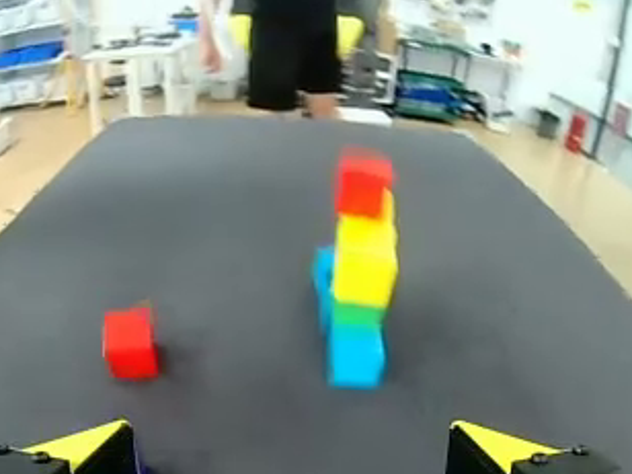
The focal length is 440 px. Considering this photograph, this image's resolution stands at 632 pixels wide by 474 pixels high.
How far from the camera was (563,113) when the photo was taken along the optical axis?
4.277m

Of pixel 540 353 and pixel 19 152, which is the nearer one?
pixel 540 353

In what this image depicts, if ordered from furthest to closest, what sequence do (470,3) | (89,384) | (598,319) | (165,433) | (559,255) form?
(470,3) > (559,255) > (598,319) > (89,384) > (165,433)

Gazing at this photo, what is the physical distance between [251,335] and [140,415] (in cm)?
9.8

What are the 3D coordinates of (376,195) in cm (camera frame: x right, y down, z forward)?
(3.6, -2.5, 25.6)

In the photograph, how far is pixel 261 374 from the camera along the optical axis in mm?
265

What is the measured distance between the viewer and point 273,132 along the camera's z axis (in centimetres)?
69.0

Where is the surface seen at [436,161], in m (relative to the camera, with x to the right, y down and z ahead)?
(0.186, -0.120, 0.654)

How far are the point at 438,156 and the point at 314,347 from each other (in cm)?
47.2

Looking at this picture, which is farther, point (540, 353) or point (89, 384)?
point (540, 353)

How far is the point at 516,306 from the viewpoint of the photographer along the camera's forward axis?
35.3 centimetres

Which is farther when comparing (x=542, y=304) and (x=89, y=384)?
(x=542, y=304)

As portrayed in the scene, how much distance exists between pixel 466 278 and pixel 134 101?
2944 mm

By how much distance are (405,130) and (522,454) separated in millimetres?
747

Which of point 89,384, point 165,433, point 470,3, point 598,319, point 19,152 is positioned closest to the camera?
point 165,433

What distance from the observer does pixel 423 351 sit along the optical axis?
29.6 centimetres

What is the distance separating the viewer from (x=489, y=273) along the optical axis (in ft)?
1.291

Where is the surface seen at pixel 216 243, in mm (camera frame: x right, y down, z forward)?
(-91, 5, 393)

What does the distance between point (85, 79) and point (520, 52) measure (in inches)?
181.33

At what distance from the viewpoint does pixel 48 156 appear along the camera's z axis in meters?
2.608

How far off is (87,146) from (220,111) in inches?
125.66

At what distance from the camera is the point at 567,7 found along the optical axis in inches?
151.74

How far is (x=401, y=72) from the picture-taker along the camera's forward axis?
3956 mm
